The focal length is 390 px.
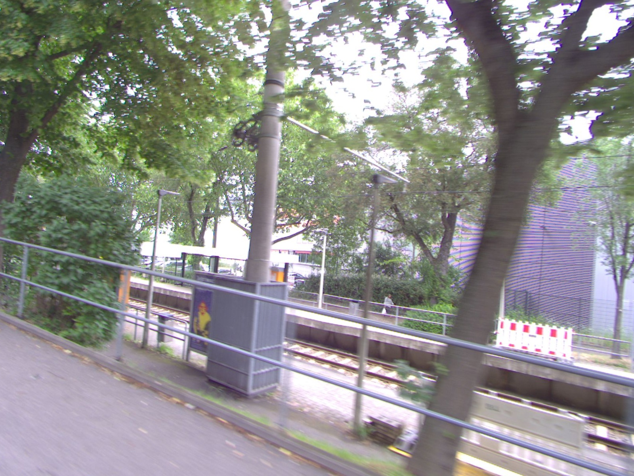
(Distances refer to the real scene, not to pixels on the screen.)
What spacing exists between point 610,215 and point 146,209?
39130mm

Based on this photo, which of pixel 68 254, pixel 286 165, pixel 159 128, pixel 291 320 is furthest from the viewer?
pixel 286 165

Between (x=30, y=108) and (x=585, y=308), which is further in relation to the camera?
(x=585, y=308)

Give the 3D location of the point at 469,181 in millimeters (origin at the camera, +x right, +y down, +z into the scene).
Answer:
(8286, -2947, 21885)

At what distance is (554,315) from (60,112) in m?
30.1

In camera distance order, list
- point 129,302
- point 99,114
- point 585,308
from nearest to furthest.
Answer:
point 99,114, point 129,302, point 585,308

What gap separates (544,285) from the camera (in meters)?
28.5

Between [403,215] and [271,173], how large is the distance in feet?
57.2

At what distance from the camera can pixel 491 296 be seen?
9.85ft

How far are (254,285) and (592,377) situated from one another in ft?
34.3

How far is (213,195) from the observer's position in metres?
34.5

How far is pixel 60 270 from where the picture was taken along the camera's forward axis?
5123 mm

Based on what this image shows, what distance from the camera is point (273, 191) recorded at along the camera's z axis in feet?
26.0

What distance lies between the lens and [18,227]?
214 inches

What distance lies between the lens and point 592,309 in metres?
25.7

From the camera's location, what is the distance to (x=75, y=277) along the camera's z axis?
5054 mm

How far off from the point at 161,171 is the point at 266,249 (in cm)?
303

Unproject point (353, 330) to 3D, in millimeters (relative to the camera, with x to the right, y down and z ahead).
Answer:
(1482, 3704, 16256)

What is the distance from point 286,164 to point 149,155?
25.3 metres

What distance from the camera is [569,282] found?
2701 centimetres

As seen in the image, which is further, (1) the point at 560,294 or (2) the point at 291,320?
(1) the point at 560,294

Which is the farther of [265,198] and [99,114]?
[265,198]

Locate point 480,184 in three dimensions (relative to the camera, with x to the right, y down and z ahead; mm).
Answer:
(8724, -2716, 21479)
